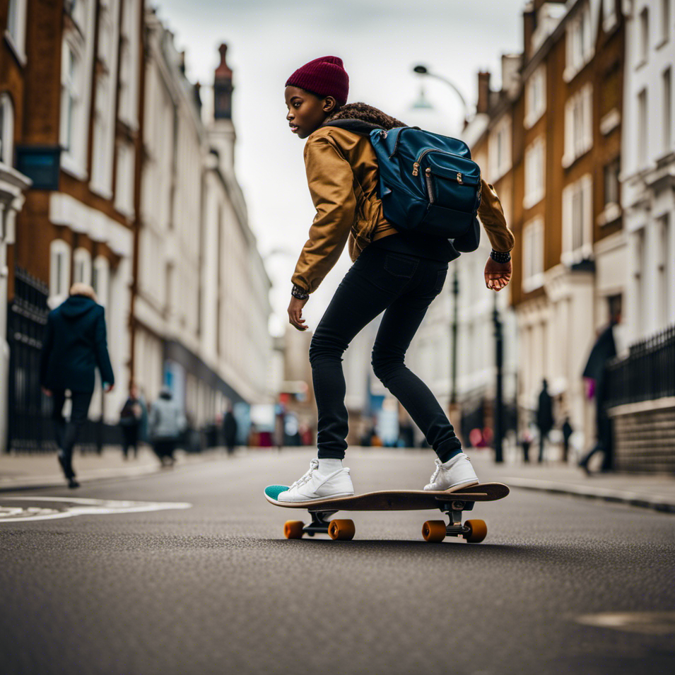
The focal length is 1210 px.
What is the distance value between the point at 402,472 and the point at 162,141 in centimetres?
2773

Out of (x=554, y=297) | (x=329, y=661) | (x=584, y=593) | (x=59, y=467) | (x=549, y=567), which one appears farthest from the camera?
(x=554, y=297)

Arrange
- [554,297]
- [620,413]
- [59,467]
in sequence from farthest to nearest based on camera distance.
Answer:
1. [554,297]
2. [620,413]
3. [59,467]

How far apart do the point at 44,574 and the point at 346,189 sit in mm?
2069

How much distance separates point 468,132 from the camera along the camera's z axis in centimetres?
6089

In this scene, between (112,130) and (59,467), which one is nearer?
(59,467)

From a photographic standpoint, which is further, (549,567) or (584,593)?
(549,567)

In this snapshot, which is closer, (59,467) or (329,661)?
(329,661)

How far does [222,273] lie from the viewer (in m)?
66.6

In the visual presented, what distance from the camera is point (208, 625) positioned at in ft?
10.5

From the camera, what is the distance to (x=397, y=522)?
23.9ft

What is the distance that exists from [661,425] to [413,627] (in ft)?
49.6

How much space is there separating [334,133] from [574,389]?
109ft

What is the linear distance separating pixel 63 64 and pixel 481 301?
113ft

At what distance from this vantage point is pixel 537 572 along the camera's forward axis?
4.35 meters

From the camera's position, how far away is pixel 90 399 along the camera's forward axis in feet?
37.9

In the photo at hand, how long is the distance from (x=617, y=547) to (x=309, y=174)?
2.20 m

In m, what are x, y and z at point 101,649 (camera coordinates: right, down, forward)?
(-0.57, 0.75, 2.89)

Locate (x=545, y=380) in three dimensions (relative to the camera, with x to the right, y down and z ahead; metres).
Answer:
(4.92, 1.02, 28.59)

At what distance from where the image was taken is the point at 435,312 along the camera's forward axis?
237 ft

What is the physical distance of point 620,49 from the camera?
1320 inches

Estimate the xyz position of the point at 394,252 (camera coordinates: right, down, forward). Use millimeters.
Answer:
(249, -374, 5325)

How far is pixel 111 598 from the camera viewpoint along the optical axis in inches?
143
